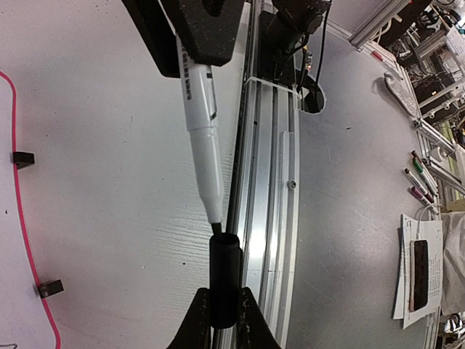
Can I get the width of the black marker cap at pixel column 224, row 280, in inches?

I'd say 0.4 inches.

Compute the depth of the black marker cap at pixel column 224, row 280 in camera coordinates. Measure in inches.

The black marker cap at pixel column 224, row 280 sits about 3.2 inches away.

camera to the aluminium rail at pixel column 269, row 182 distance pls
Measure in inches.

Approximately 13.3 inches.

